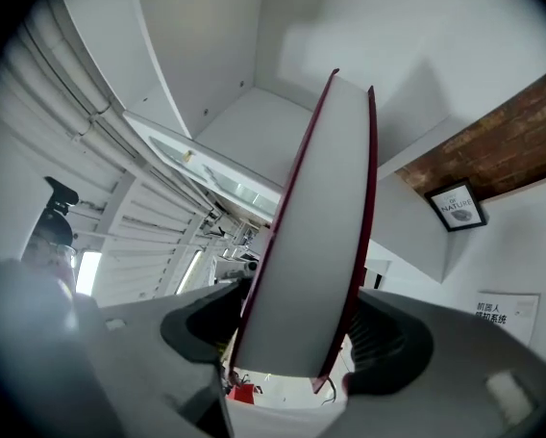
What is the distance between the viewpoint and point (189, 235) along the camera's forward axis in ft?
9.86

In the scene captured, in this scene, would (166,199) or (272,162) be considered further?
(166,199)

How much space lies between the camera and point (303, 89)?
27.8cm

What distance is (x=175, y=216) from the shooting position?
98.74 inches

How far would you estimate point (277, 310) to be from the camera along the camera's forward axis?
59 mm

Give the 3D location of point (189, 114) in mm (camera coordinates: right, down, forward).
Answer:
(-163, -197, 227)

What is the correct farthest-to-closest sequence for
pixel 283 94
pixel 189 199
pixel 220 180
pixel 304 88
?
pixel 189 199 > pixel 220 180 > pixel 283 94 > pixel 304 88

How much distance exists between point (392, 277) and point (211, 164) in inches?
30.82

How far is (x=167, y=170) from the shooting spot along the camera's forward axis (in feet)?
4.41

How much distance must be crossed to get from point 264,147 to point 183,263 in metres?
3.59

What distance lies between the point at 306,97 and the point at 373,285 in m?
0.84

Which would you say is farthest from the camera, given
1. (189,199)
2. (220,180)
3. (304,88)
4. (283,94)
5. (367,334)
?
(189,199)

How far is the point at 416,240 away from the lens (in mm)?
289

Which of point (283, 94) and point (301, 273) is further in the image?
point (283, 94)

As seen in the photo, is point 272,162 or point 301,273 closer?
point 301,273

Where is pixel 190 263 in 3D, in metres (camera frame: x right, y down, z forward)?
(-1.957, 1.037, 3.210)

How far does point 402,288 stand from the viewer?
0.42 m

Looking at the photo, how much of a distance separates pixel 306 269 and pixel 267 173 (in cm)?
24.5

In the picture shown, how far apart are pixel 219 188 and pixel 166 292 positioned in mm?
3554

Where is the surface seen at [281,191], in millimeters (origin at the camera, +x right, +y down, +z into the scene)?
(15, -53, 274)

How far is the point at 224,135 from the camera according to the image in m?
0.29

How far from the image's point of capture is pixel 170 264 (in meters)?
2.81

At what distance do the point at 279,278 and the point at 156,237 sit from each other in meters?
2.95
